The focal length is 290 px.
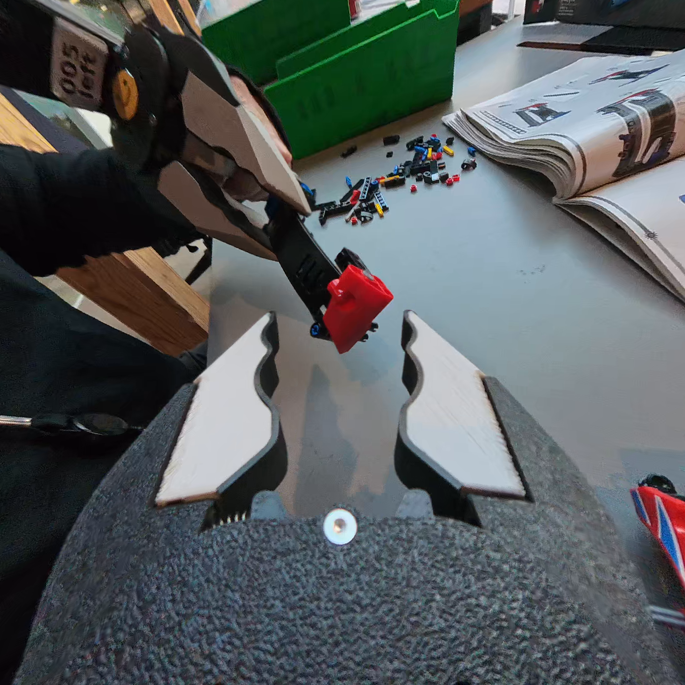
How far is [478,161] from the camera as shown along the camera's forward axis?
0.32 meters

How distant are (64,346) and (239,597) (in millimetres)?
278

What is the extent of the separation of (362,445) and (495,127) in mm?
355

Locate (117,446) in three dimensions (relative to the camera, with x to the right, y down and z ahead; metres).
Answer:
(-0.166, 0.077, 0.213)

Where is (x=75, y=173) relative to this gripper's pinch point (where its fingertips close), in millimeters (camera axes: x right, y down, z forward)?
(-268, -156, 137)

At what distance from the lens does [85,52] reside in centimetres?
16.0

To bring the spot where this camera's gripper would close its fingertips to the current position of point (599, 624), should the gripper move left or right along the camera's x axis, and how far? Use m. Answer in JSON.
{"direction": "right", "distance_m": 0.040}

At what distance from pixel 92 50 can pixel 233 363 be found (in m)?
0.21

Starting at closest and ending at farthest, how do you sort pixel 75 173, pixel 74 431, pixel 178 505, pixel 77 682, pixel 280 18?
1. pixel 77 682
2. pixel 178 505
3. pixel 74 431
4. pixel 75 173
5. pixel 280 18

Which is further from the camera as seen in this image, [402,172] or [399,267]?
[402,172]

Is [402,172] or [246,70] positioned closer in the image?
[402,172]

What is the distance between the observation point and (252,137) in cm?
14.8

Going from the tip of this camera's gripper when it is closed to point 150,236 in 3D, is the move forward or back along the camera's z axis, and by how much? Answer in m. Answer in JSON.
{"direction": "forward", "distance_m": 0.177}

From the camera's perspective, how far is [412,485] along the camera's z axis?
0.244ft

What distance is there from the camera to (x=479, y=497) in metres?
0.06

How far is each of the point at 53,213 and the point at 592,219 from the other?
0.51m

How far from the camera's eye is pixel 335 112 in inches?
17.48

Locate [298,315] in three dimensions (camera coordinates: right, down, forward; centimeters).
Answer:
(-4.1, -2.5, 26.7)

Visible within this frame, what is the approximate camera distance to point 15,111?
25.36 inches

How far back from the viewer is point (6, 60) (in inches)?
5.35

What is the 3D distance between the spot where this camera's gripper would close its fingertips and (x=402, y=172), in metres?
0.28

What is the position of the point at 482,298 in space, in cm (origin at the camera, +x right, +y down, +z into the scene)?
(10.4, -3.3, 21.4)

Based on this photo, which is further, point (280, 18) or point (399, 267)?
point (280, 18)

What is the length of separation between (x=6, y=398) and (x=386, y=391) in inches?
9.58

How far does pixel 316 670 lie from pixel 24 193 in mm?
442

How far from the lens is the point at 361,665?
3.8cm

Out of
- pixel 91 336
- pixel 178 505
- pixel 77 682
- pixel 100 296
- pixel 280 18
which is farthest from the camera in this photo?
pixel 100 296
